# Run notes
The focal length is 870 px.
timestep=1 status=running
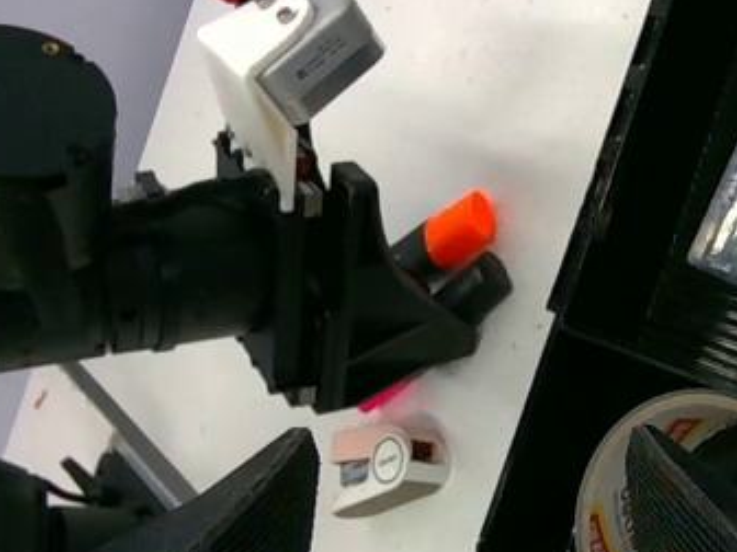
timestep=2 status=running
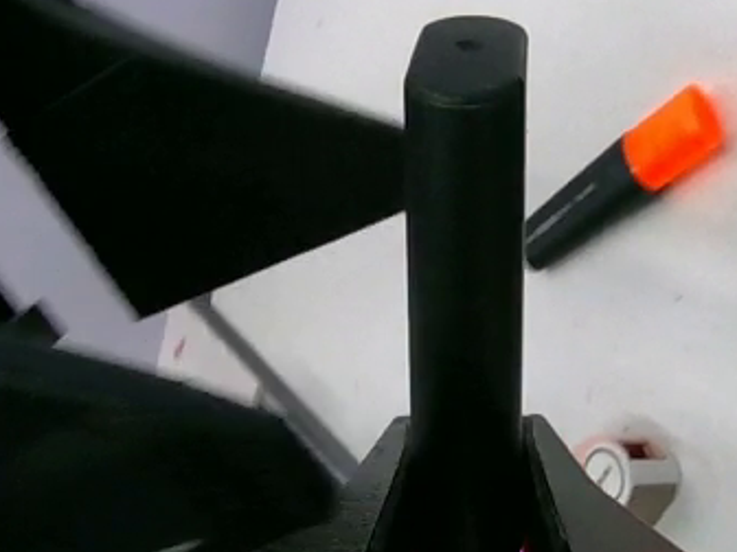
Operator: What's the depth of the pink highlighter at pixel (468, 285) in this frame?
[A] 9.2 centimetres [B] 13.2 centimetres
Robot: [A] 9.2 centimetres
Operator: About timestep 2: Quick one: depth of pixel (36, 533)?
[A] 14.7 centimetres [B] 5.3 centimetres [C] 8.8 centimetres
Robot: [C] 8.8 centimetres
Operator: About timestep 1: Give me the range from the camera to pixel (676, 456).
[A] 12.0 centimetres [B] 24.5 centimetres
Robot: [A] 12.0 centimetres
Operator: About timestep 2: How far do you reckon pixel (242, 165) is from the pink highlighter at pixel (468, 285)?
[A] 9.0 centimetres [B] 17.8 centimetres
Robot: [A] 9.0 centimetres
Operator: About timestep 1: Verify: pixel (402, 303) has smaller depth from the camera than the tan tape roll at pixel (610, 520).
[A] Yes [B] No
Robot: [B] No
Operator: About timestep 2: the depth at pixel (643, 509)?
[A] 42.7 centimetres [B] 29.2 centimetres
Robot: [B] 29.2 centimetres
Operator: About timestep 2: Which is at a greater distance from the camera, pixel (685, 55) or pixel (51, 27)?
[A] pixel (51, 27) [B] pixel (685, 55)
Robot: [B] pixel (685, 55)
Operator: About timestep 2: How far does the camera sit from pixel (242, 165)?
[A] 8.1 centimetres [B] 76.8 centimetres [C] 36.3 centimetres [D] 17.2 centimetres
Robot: [D] 17.2 centimetres
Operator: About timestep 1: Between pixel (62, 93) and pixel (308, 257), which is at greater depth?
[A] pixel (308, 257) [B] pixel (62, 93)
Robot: [A] pixel (308, 257)
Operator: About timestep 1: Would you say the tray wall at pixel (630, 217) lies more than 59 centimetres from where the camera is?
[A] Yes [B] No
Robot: [B] No
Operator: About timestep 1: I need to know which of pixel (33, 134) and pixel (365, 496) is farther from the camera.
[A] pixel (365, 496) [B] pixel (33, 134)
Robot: [A] pixel (365, 496)
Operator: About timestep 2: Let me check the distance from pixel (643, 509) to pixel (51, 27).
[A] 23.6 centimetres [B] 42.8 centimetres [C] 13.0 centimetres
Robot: [A] 23.6 centimetres
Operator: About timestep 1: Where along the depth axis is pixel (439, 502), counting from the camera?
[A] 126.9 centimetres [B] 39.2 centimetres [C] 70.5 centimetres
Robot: [B] 39.2 centimetres
